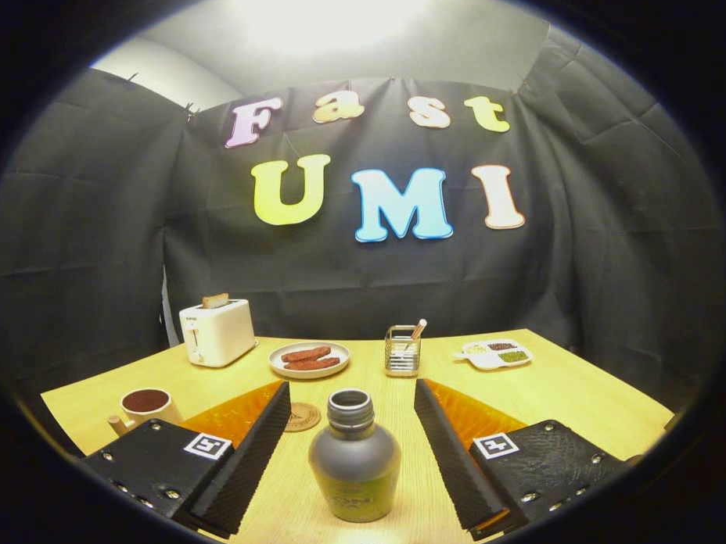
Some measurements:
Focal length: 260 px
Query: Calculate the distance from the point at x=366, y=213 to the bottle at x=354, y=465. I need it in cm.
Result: 83.2 centimetres
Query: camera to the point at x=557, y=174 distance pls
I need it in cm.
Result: 71.6 centimetres
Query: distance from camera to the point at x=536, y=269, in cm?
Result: 75.2 centimetres
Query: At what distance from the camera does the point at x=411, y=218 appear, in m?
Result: 0.835 metres
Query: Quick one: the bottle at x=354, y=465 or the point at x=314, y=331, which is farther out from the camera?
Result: the point at x=314, y=331
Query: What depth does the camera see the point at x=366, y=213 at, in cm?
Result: 85.7 centimetres
